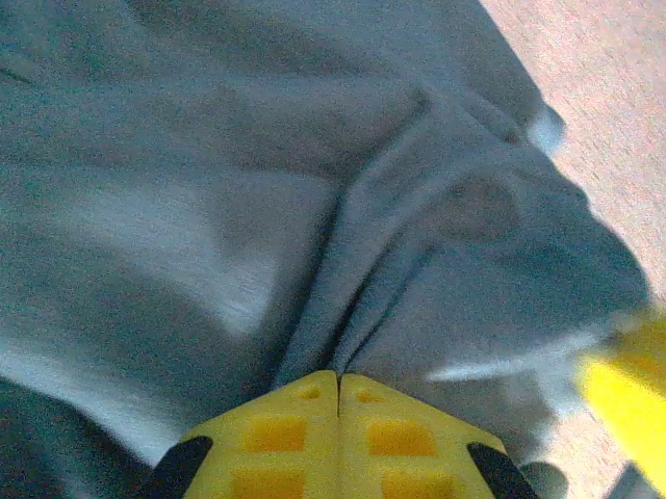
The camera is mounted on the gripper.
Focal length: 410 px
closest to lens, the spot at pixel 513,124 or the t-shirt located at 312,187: The t-shirt located at 312,187
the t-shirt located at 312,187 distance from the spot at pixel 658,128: 34.6 centimeters
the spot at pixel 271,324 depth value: 9.8 centimeters
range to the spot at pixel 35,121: 8.2 centimeters
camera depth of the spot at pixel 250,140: 10.7 centimeters
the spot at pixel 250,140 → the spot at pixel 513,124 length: 11.7 centimeters
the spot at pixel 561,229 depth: 13.2 centimeters
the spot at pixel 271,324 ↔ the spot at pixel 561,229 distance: 10.0 centimeters
